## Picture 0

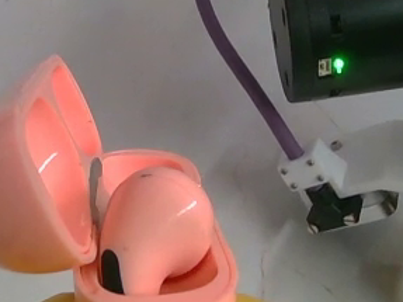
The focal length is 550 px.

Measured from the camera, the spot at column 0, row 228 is 2.6 inches away.
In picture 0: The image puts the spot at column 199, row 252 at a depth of 2.9 inches.
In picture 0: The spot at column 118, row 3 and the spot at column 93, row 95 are 4.4 inches apart.
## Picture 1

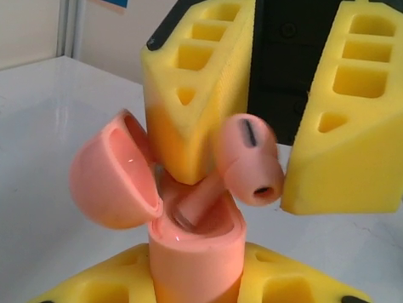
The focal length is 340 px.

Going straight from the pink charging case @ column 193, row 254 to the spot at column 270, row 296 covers 0.8 inches.
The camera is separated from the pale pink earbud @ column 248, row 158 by 2.6 inches.
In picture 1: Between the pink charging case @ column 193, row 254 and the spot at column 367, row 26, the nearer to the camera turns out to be the pink charging case @ column 193, row 254.
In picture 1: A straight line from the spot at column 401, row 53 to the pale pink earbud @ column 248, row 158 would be 1.8 inches long.
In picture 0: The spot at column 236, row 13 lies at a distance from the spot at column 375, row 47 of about 11.0 inches.
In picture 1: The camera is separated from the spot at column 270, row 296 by 2.8 inches.
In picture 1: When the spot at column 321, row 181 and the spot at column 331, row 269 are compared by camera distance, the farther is the spot at column 331, row 269.
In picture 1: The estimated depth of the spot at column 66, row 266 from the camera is 11.1 inches.
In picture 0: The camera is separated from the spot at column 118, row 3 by 15.8 inches.
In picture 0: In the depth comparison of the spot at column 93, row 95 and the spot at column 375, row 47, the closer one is the spot at column 375, row 47.
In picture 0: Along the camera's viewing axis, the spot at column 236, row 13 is 17.8 inches out.
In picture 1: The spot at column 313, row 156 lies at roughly 2.5 inches from the camera.
